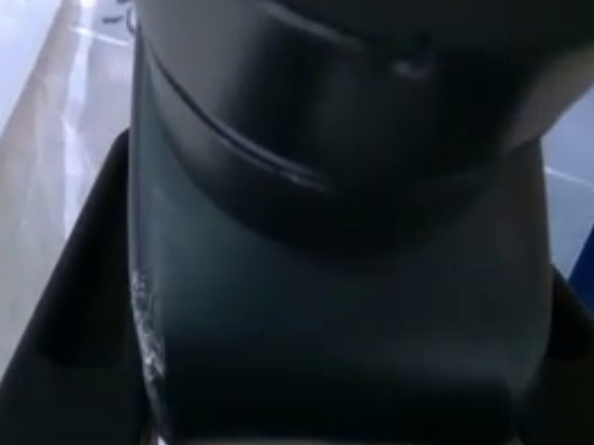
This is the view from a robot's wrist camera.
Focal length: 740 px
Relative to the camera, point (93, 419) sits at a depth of 7.6 cm.
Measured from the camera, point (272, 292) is 6.6 cm away.
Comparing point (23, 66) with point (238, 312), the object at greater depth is point (23, 66).
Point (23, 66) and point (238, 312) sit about 28.0 cm from each other.
